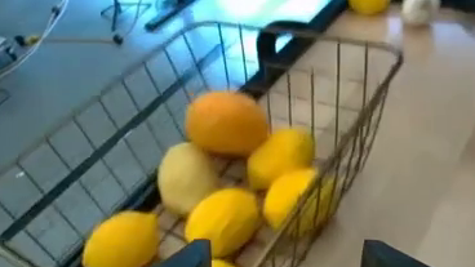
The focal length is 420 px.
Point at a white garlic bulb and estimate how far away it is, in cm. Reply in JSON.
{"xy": [421, 1], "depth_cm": 56.0}
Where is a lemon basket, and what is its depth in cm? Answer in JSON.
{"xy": [315, 75], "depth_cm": 53.7}
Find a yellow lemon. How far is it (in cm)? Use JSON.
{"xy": [123, 241], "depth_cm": 34.4}
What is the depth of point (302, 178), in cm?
34.6
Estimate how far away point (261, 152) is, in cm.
38.1
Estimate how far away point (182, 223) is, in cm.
40.3
